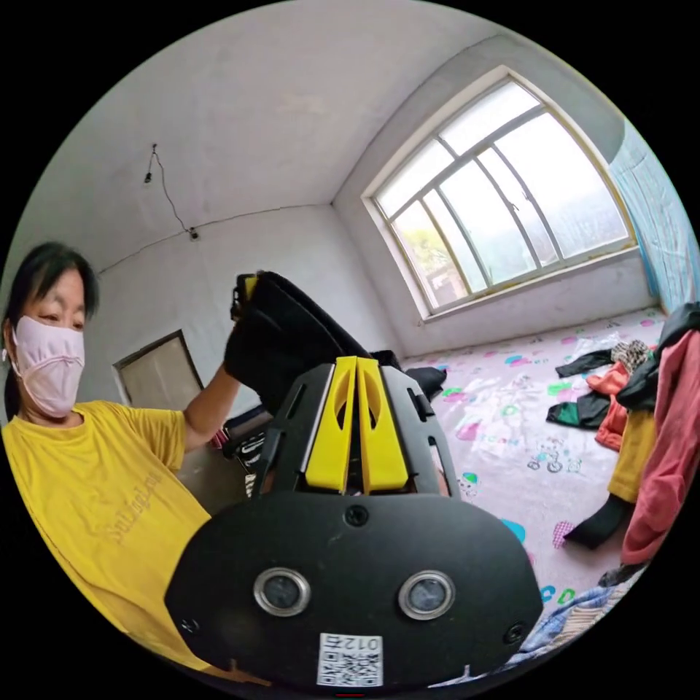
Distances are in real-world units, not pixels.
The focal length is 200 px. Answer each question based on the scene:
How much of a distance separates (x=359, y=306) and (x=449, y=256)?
48.40 inches

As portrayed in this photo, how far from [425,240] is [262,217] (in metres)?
2.078

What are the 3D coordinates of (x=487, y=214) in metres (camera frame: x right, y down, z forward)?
(1.283, -1.320, 1.345)

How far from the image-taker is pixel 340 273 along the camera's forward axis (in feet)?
8.190

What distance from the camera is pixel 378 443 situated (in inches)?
2.73

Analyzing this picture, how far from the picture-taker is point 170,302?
1.673 meters

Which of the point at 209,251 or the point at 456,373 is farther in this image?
the point at 209,251

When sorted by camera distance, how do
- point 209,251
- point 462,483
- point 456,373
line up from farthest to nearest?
point 209,251
point 456,373
point 462,483

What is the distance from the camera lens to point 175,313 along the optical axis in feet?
5.565

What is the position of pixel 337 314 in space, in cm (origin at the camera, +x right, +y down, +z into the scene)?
(-14.0, -50.0, 237.9)

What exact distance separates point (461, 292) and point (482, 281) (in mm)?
279

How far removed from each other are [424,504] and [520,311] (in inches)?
70.98

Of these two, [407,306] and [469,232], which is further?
[407,306]

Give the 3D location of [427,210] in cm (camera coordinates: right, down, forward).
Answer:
(86.8, -161.2, 180.9)

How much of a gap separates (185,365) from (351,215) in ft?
9.165

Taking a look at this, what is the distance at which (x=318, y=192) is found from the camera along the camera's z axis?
2258 mm

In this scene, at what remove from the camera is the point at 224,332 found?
6.262ft

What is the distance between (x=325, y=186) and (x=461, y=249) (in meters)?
1.965

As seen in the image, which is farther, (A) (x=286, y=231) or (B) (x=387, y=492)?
(A) (x=286, y=231)

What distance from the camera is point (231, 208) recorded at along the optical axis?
1850 mm

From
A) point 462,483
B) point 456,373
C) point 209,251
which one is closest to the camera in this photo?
point 462,483

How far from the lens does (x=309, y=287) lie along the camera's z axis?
230.2cm

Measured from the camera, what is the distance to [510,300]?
49.83 inches
